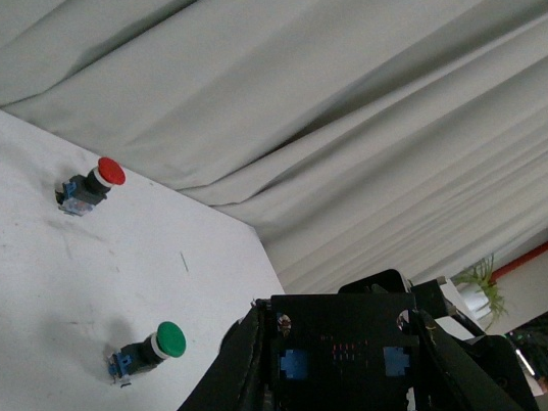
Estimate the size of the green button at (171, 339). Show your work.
Physical size ≈ 3.3 cm
Endpoints: (171, 322), (171, 355)
Size in pixels = 355 - 322 = 33 px
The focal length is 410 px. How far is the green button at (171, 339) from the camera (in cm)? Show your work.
Distance = focal length · physical size / size in pixels = 410 · 3.3 / 33 = 41.0 cm
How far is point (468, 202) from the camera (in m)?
1.43
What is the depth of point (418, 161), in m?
1.01
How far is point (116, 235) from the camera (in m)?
0.55
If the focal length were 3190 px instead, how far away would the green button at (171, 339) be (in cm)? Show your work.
Distance = focal length · physical size / size in pixels = 3190 · 3.3 / 33 = 319.0 cm
